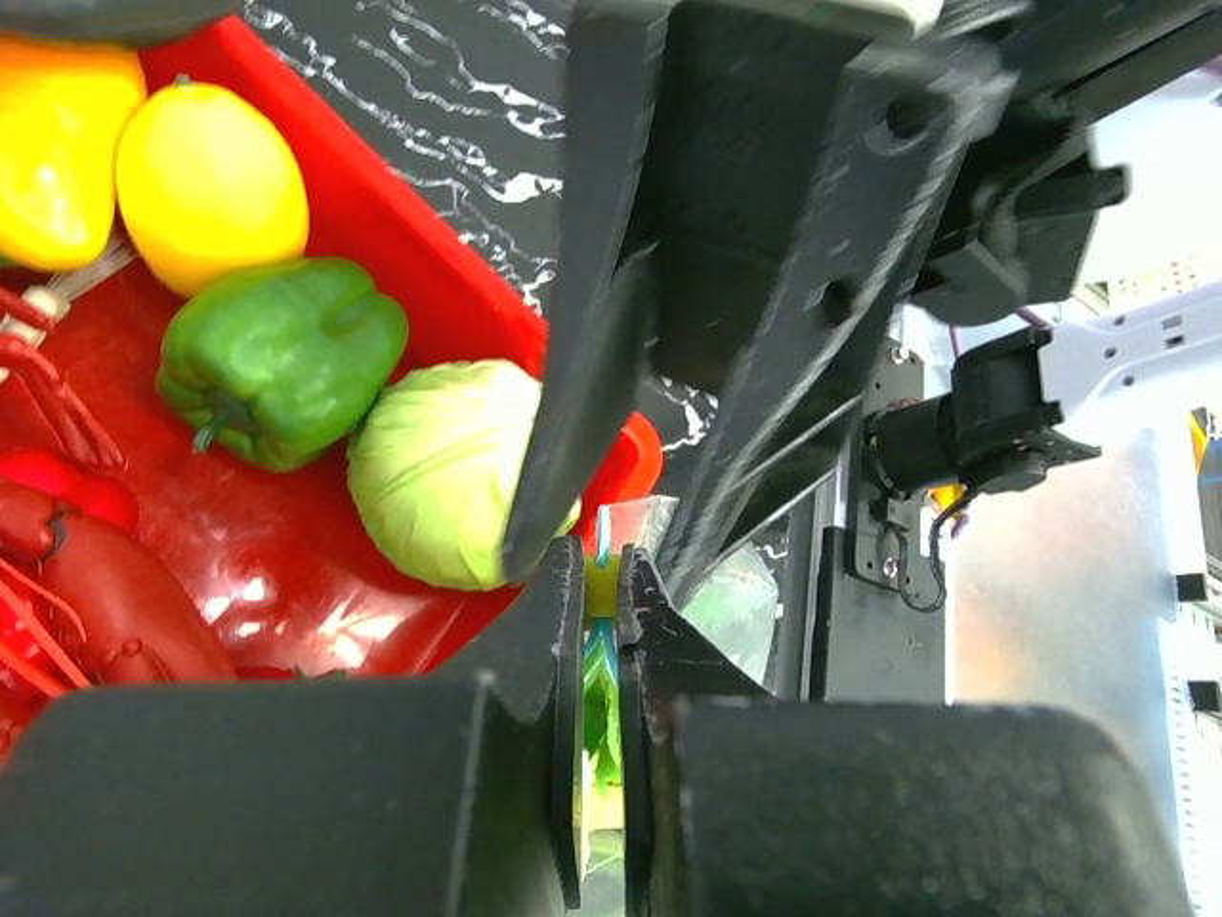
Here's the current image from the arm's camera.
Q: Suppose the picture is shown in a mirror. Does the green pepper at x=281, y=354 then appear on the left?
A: No
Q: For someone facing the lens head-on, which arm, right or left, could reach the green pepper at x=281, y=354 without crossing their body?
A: Right
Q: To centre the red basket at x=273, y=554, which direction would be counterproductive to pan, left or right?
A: Right
